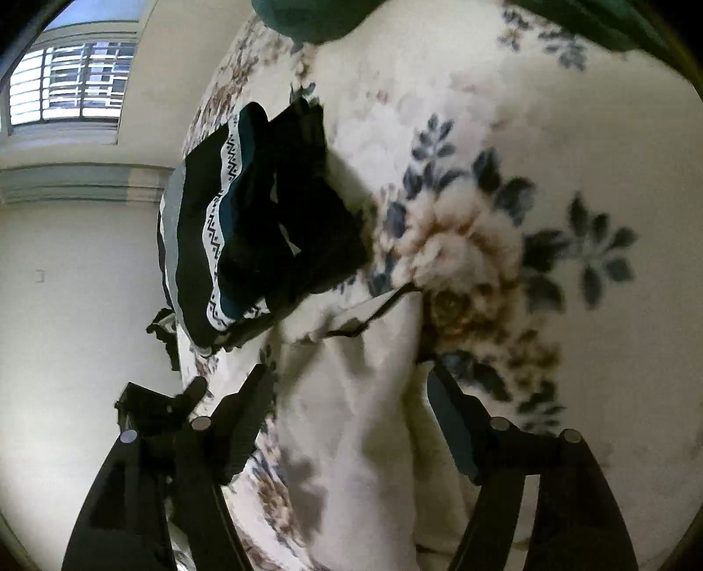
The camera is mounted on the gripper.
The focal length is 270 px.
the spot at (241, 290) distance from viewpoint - 17 centimetres.
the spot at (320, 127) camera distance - 27 centimetres.
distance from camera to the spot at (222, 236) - 18 centimetres.
